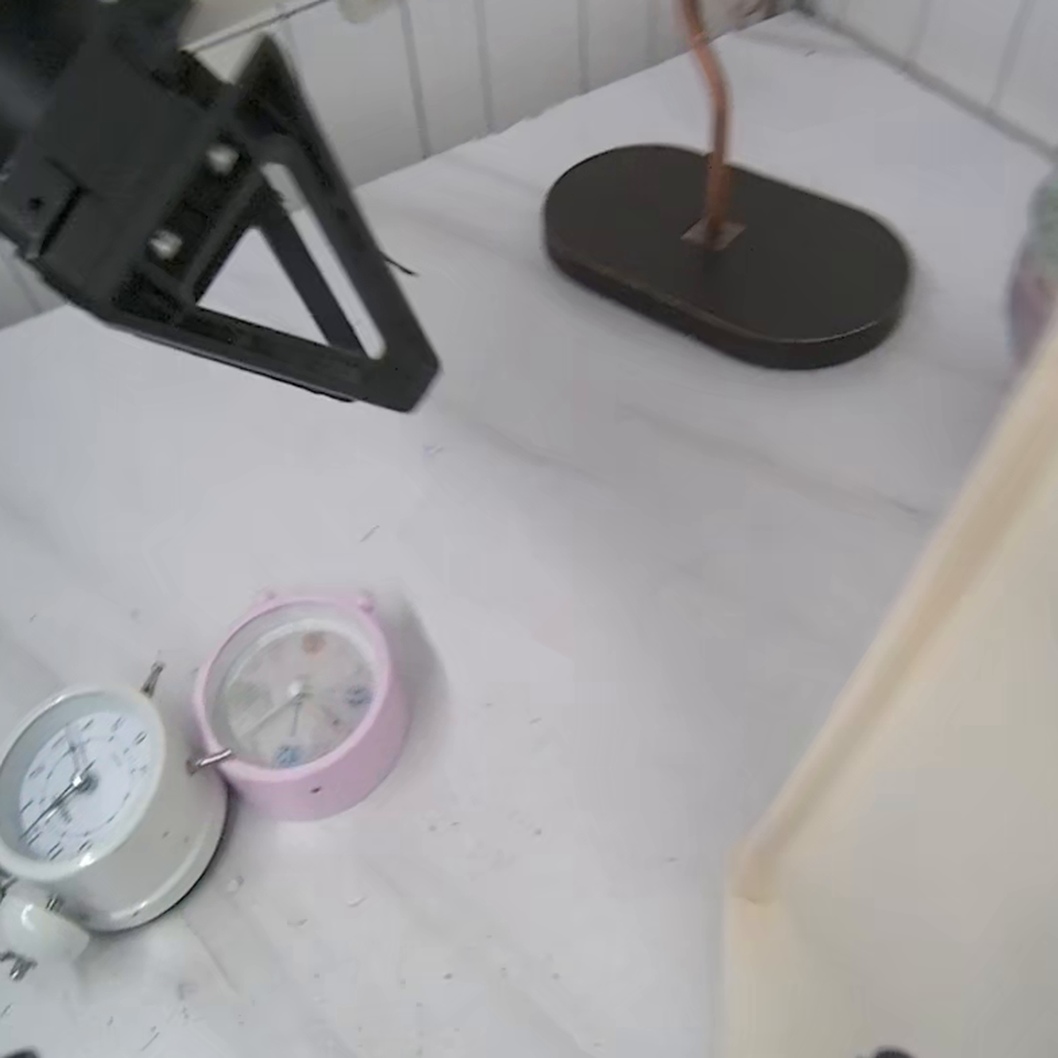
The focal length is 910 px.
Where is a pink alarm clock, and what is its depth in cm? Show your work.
Pixel: (302, 705)
Edges: (301, 596), (301, 818)
Apparent size = 818 - 596 = 222 px
Real size ≈ 9.0 cm
Depth = focal length * real size / apparent size = 910 * 9.0 / 222 = 36.9 cm
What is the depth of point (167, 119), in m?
0.190
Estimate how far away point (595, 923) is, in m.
0.333
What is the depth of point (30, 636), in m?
0.448
